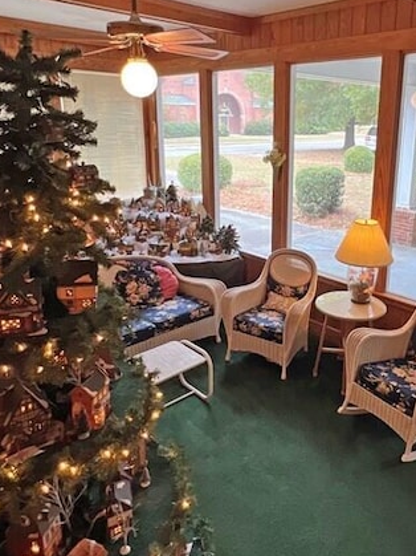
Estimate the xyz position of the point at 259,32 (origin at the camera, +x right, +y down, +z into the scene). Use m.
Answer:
(0.49, -2.30, 4.08)

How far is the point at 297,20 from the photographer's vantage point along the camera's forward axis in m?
3.73

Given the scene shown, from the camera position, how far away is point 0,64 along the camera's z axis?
154 centimetres

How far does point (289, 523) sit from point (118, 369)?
47.1 inches

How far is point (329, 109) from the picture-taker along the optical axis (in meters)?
3.87

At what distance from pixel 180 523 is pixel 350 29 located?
3.45 metres

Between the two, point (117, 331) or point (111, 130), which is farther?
point (111, 130)

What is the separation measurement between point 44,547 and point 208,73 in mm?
4366

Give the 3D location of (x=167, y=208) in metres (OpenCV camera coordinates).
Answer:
(-0.41, -0.80, 5.22)

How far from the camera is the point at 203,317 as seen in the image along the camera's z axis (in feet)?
12.8

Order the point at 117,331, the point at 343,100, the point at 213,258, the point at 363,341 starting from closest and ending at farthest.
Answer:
1. the point at 117,331
2. the point at 363,341
3. the point at 343,100
4. the point at 213,258

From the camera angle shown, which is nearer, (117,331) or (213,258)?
(117,331)

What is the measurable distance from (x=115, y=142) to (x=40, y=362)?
487cm

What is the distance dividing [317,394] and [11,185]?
2.68 metres

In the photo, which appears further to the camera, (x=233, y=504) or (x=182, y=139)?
(x=182, y=139)

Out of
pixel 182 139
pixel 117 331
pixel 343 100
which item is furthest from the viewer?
pixel 182 139

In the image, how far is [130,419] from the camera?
1.89 m

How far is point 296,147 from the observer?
4165 mm

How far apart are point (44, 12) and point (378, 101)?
3.18m

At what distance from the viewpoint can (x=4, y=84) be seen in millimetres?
1567

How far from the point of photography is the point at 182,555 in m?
1.96

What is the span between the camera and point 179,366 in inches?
125

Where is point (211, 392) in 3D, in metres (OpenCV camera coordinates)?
(0.06, 0.82, 3.54)
